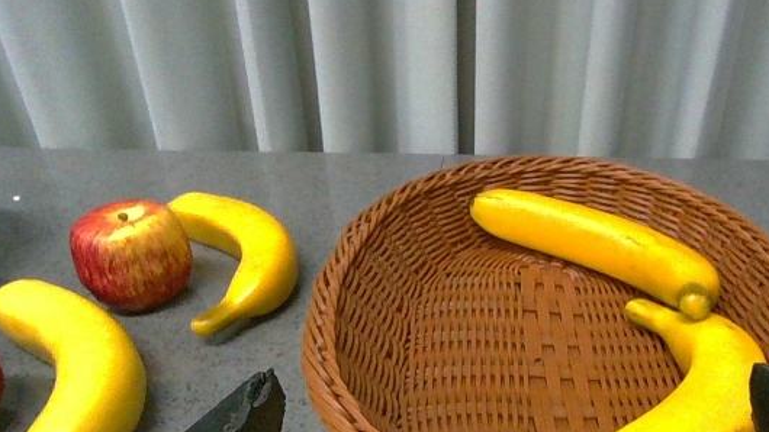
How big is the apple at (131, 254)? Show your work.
Real size ≈ 7.5 cm
Edge pixels: (114, 201), (150, 308)
Size in pixels = √((150 - 114)² + (308 - 201)²) = 113 px
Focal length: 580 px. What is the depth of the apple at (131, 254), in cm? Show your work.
Depth = focal length · real size / size in pixels = 580 · 7.5 / 113 = 38.5 cm
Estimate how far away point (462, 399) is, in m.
0.300
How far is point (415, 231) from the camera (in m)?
0.397
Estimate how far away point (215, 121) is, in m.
0.672
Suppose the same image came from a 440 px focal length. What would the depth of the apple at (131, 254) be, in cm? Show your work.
Depth = focal length · real size / size in pixels = 440 · 7.5 / 113 = 29.2 cm
